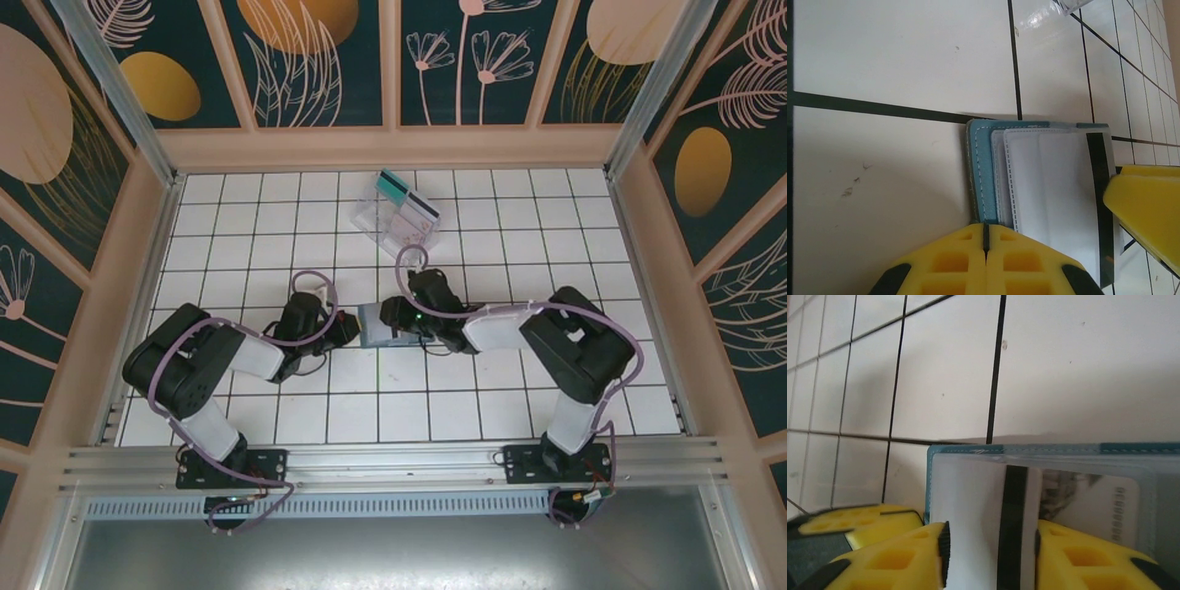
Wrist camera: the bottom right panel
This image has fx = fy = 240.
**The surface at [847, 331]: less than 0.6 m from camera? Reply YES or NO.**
YES

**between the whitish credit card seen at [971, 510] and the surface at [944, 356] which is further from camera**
surface at [944, 356]

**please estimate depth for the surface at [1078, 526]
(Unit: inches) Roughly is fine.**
3

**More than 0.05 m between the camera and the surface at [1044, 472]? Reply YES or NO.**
YES

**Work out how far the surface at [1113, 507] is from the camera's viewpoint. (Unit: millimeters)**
79

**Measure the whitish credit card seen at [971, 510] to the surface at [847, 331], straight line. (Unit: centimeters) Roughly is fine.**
27

